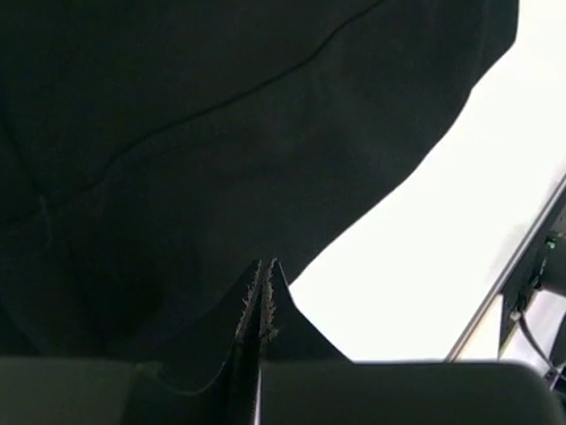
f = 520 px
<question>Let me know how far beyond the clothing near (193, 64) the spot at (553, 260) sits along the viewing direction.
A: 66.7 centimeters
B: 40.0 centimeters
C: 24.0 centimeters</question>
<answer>B</answer>
